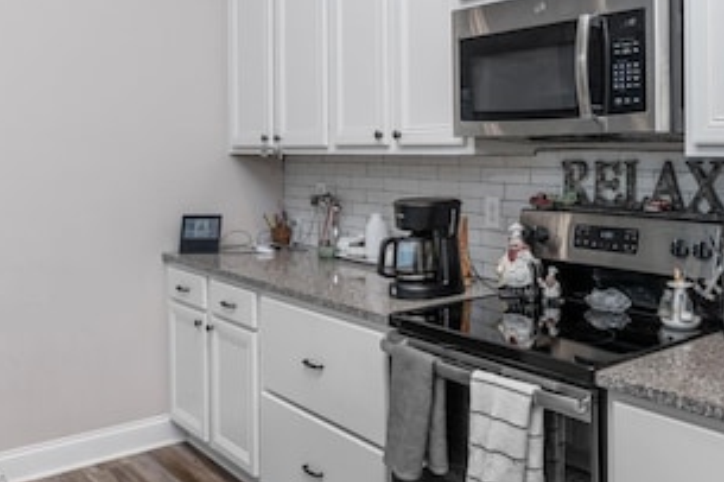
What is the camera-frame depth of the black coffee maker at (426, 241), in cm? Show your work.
Edges: (421, 196), (421, 298)
True size across the line of sight ≈ 32.3 cm
Apparent size = 298 − 196 = 102 px
Focal length ≈ 790 px
Distance = focal length × true size / apparent size = 790 × 32.3 / 102 = 250.2 cm
